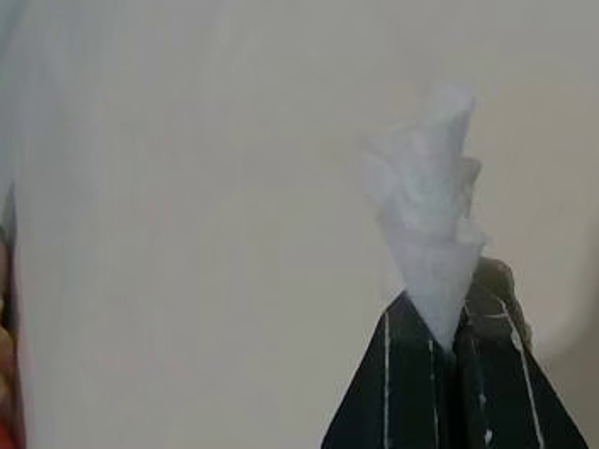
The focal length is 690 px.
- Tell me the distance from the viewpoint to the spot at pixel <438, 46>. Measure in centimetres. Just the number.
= 26.9
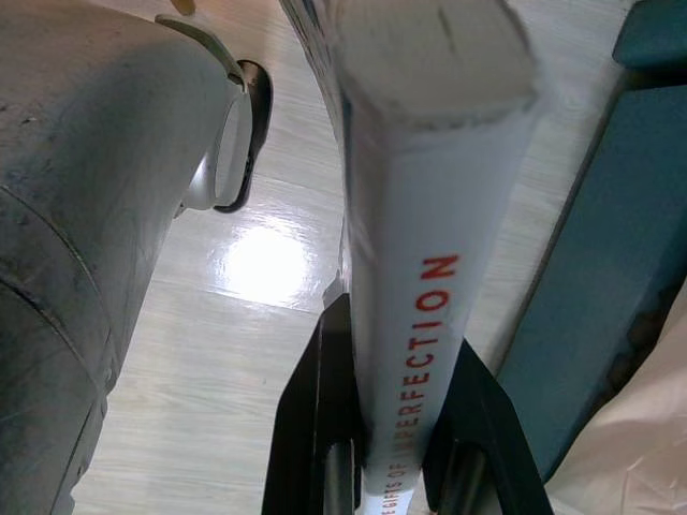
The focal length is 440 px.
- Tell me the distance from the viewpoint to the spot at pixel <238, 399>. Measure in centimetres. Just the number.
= 70.6
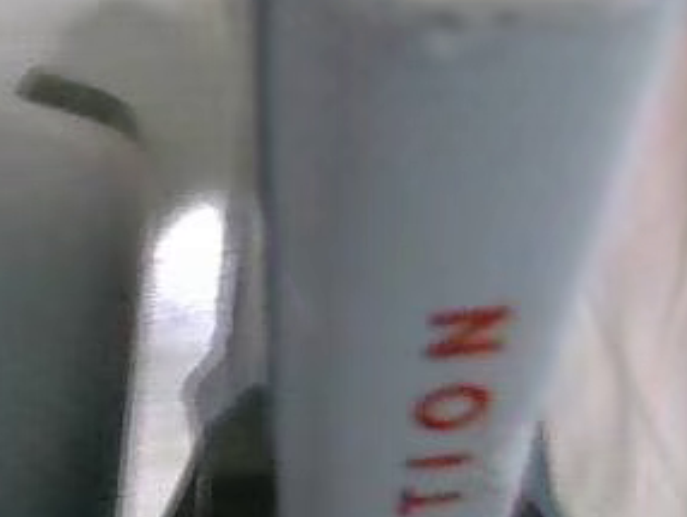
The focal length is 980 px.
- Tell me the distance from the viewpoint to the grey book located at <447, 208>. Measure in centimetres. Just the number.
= 4.6
